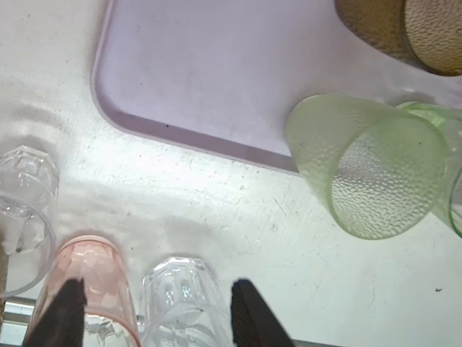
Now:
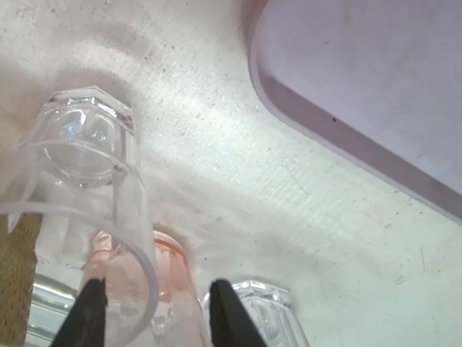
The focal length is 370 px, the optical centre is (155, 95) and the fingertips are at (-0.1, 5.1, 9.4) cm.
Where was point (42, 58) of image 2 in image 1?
out of view
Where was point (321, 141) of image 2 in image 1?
[165, 141]
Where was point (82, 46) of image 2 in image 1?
[9, 124]
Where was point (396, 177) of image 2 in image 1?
[223, 152]
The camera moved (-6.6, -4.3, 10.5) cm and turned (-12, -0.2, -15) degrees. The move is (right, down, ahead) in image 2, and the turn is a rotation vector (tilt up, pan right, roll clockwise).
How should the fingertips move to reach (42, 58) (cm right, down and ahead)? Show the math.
In image 1: out of view, so can't triangulate
Depth ≈ 14.8 cm
Right of the camera = (x − centre x) × depth ÷ focal length = (42 − 155) × 14.8 ÷ 370 = -4.5 cm
Down from the camera = (y − centre y) × depth ÷ focal length = (58 − 95) × 14.8 ÷ 370 = -1.5 cm
Offset = (right, down, depth) − fingertips = (-4.5, -1.5, 14.8) − (-0.1, 5.1, 9.4) = (-4.4, -6.6, 5.4) cm
Between the fingers? no
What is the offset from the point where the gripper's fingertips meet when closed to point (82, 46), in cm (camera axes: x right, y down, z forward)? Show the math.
In image 1: (9, 124)
Lens distortion: small
Corrected for the turn = (9, 124) rotated by (12, 0.2, 15) degrees = (16, 8)
Parallax in x = 16 − 82 = -66 px
Pixels from centre = 16 − 155 = -139 px
Depth = (focal length × move right − pixels from centre × move ahead) ÷ parallax = (370 × (-6.6) − (-139) × 10.5) ÷ (-66) = (-2442 − (-1459.5)) ÷ (-66) = -982.5 ÷ (-66) = 14.9 cm
Right of the camera ≈ -2.9 cm
Down from the camera ≈ -1.8 cm
Offset = (right, down, depth) − fingertips = (-2.9, -1.8, 14.9) − (-0.1, 5.1, 9.4) = (-2.8, -6.9, 5.5) cm
Between the fingers? no
